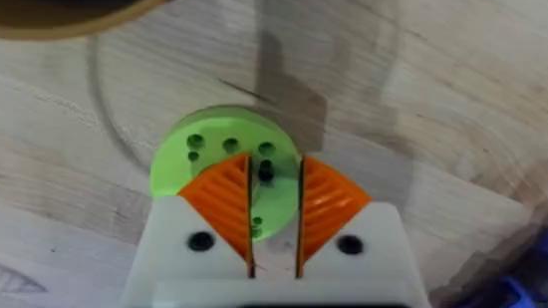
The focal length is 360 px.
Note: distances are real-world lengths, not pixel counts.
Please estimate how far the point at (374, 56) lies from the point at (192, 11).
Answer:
I'd say 0.097 m.
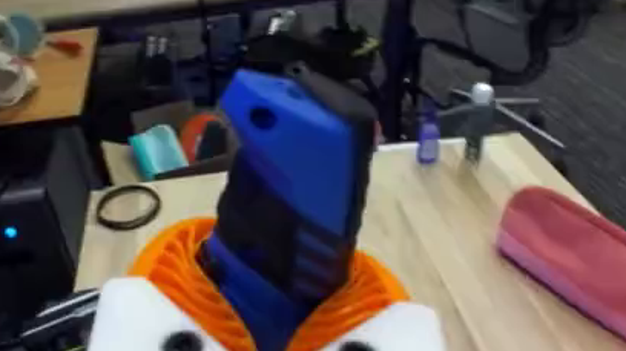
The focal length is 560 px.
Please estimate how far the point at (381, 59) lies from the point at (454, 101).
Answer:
I'd say 0.398 m.
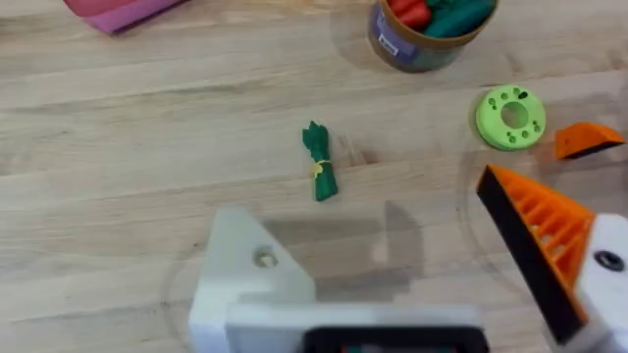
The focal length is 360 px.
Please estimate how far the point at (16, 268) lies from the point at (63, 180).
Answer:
I'd say 0.119 m.
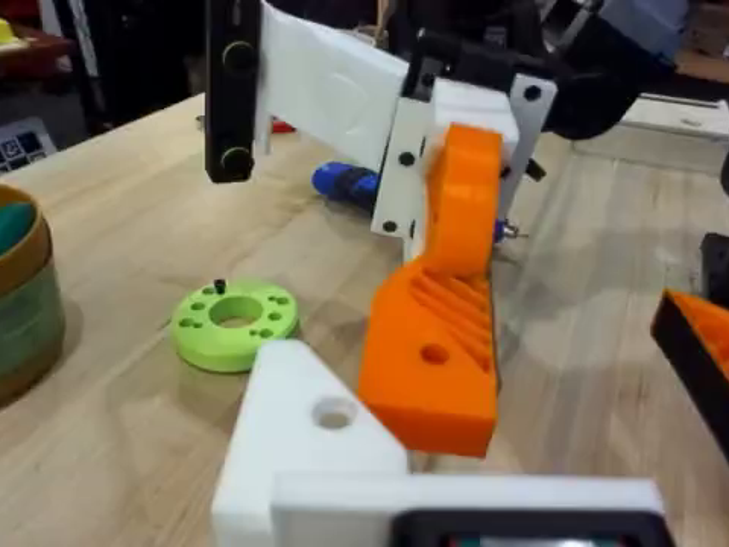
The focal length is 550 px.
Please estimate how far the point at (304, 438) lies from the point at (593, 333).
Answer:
I'd say 0.359 m.
